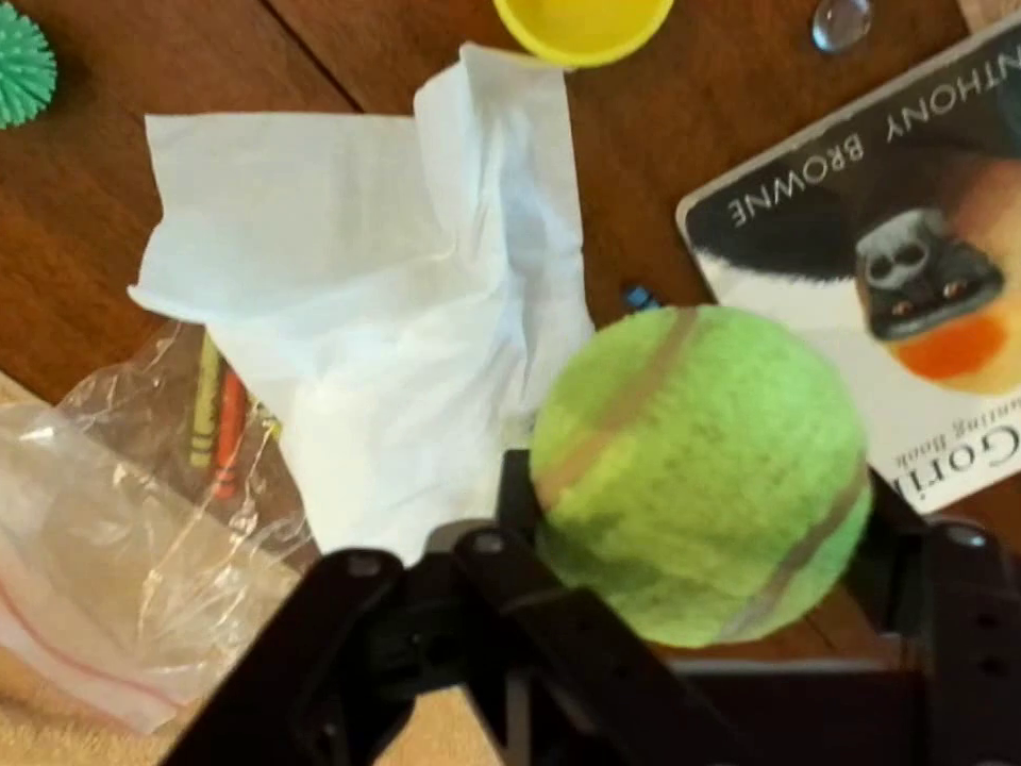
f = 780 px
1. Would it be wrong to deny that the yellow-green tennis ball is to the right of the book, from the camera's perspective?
no
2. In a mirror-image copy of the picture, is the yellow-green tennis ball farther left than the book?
no
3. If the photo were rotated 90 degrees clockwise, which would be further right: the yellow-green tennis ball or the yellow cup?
the yellow cup
